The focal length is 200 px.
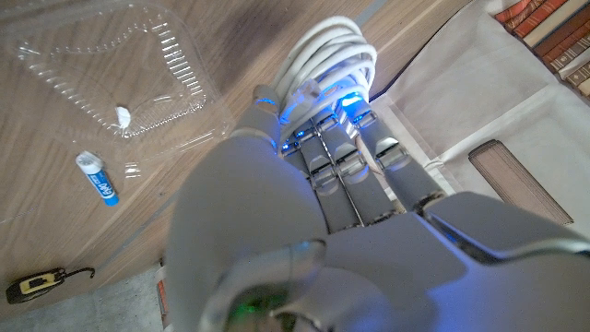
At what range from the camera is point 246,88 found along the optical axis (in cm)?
27.9

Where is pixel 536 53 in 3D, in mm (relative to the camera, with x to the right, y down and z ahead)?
(392, -183, 333)

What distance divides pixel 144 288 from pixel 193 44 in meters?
0.932

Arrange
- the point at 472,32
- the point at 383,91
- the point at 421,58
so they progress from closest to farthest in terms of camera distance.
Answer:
the point at 472,32, the point at 421,58, the point at 383,91

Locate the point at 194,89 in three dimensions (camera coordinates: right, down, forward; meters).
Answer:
(-0.120, -0.093, 0.240)

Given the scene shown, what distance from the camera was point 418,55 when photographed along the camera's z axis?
0.412 metres

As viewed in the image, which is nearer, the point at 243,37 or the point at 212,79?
the point at 243,37

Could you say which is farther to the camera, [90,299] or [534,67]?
[90,299]

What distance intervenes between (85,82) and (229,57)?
13.0cm

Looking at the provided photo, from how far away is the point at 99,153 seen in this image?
0.252 m

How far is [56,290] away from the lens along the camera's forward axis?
1.841ft

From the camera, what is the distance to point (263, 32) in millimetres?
223

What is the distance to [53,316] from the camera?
0.625 m

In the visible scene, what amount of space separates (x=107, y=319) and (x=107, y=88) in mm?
867

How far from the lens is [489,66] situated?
0.351 m

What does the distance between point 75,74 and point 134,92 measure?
4.2 centimetres

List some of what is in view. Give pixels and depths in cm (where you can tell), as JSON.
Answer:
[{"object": "coil", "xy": [329, 50]}, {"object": "marker", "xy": [97, 178], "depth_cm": 26.5}]

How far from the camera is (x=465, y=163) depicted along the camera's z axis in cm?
39.8
